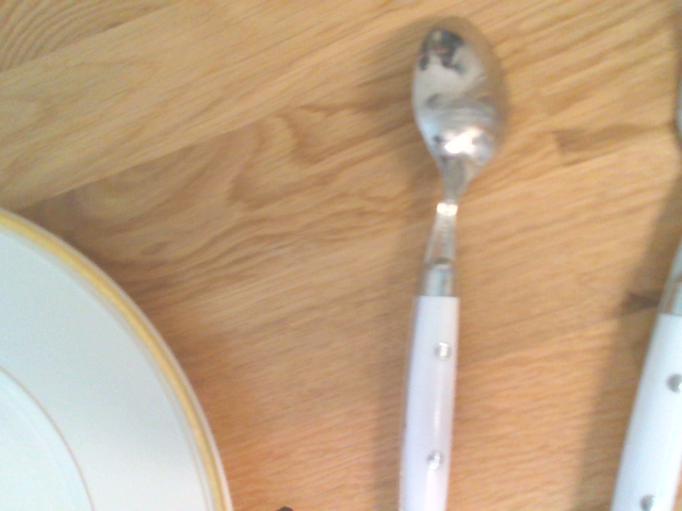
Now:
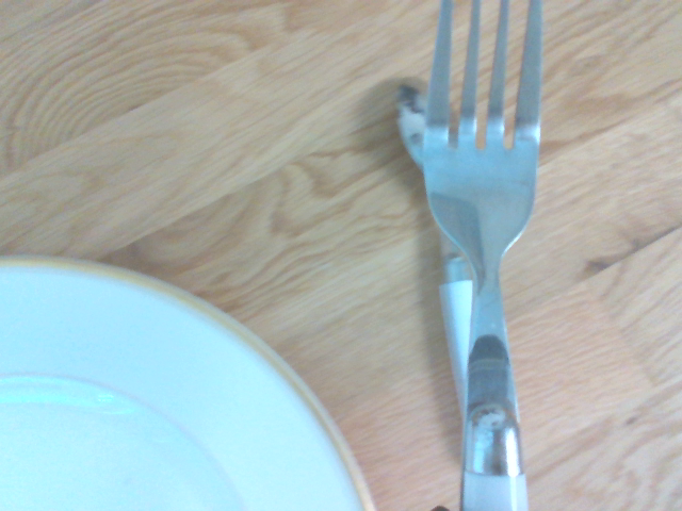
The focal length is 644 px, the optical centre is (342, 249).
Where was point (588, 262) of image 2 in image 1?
[629, 295]
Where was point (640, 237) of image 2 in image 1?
out of view
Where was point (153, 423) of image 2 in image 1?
[44, 408]
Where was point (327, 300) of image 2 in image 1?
[278, 294]
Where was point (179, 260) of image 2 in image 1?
[114, 219]
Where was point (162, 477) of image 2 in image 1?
[49, 471]
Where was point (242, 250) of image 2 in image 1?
[187, 217]
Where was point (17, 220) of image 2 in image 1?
out of view
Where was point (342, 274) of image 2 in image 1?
[302, 263]
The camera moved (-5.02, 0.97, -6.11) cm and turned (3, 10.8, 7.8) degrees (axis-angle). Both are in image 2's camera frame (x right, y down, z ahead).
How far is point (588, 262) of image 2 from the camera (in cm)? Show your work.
In image 1: (629, 295)
Lens distortion: small
Without the rotation = (629, 295) rotated by (-3, -10.8, -7.8) degrees = (500, 296)
Disparity in x = 500 − 588 = -88 px
Pixels from centre = 500 − 342 = 158 px
Depth = (focal length × move right − pixels from centre × move ahead) / disparity = (644 × (-5.02) − 158 × (-6.11)) / (-88) = (-3232.88 − (-965.38)) / (-88) = -2267.5 / (-88) = 25.8 cm
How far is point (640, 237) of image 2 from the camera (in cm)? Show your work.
In image 1: out of view, so can't triangulate
Depth by eye ≈ 26.9 cm
